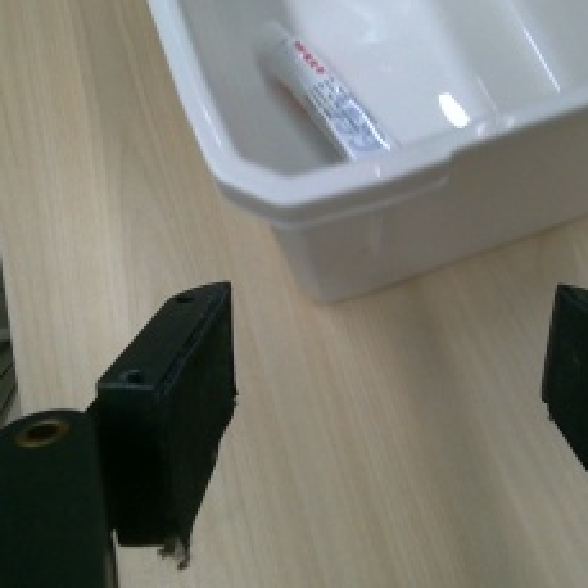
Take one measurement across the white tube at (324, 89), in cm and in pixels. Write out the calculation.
Physical size ≈ 2.0 cm
Opposite edges: (304, 107), (337, 78)
Apparent size = sqrt((337 - 304)^2 + (107 - 78)^2) = 44 px
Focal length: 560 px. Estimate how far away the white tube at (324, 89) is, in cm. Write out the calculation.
Depth = focal length * physical size / apparent size = 560 * 2.0 / 44 = 25.5 cm
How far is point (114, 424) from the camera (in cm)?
6.9
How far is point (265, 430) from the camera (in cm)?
23.8
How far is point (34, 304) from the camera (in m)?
0.255
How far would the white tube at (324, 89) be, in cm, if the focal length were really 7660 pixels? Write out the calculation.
Depth = focal length * physical size / apparent size = 7660 * 2.0 / 44 = 348.2 cm
